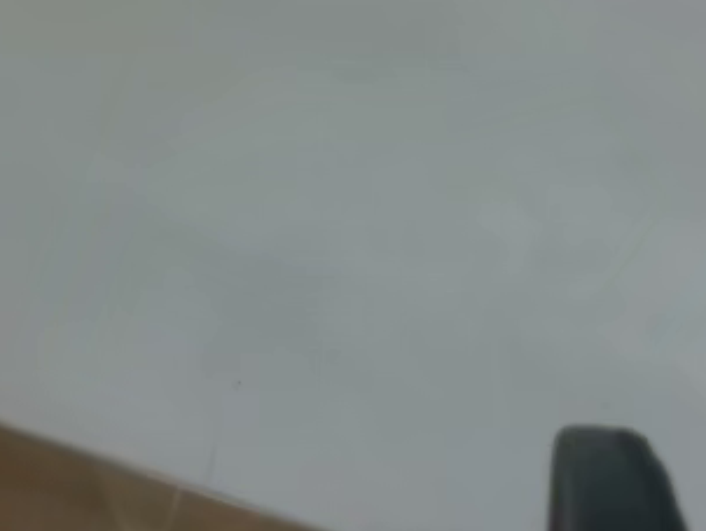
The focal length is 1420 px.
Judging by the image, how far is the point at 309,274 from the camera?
0.427 m

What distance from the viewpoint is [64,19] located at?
444mm

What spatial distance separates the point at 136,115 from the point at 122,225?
0.117 ft

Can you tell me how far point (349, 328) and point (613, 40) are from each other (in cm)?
12.4

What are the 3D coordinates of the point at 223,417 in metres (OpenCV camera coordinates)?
(-0.038, 0.044, 0.417)

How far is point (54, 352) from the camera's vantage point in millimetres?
420

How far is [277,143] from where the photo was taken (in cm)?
43.6

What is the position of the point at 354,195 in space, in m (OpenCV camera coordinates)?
(0.000, -0.021, 0.433)

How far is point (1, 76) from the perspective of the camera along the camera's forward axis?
43.9 centimetres

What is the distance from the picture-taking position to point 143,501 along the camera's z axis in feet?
4.562

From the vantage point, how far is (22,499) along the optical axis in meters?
1.390

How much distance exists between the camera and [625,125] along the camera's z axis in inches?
17.34

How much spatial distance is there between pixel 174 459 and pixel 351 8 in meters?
0.151

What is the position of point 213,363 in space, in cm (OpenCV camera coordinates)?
(-4.1, 2.9, 42.0)

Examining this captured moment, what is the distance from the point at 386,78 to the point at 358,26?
0.019m

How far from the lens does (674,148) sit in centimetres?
43.9

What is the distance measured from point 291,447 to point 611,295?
0.105 meters
